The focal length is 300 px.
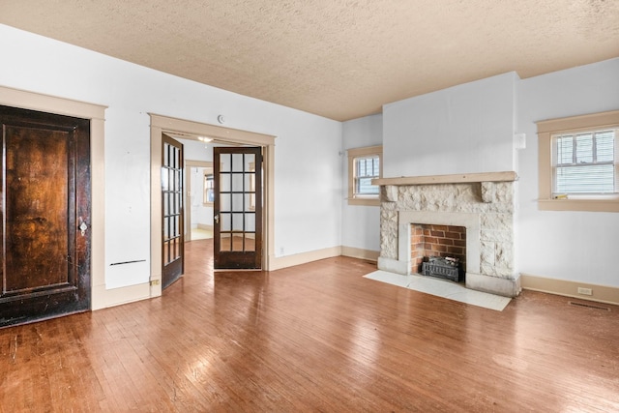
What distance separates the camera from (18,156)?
10.0 ft

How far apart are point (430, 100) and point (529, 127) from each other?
4.63 ft

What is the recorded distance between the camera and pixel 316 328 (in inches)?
119

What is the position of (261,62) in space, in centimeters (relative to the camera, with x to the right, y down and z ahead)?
(-60, -179, 375)

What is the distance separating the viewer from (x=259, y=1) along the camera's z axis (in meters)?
2.61

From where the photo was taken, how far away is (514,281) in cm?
393

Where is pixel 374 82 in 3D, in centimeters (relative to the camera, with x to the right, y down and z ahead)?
(95, -181, 441)

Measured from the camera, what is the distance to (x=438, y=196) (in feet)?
15.3

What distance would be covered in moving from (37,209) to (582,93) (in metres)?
6.53

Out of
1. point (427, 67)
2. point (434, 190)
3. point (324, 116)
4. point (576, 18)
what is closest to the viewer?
point (576, 18)

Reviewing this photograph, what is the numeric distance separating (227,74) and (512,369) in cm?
444

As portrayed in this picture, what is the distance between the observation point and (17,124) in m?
3.05

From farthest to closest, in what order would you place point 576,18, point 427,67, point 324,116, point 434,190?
1. point 324,116
2. point 434,190
3. point 427,67
4. point 576,18

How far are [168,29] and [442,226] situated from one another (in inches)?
183

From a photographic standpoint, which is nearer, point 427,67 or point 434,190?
point 427,67

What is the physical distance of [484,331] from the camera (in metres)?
2.96

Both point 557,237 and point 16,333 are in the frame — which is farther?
point 557,237

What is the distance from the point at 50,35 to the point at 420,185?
5.01 metres

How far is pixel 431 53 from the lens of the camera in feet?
11.6

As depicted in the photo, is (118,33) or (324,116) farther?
(324,116)

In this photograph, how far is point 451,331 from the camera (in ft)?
9.70

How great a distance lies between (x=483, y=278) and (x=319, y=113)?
4.04 meters

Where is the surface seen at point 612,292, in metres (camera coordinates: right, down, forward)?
(3.67, 1.04, 3.65)
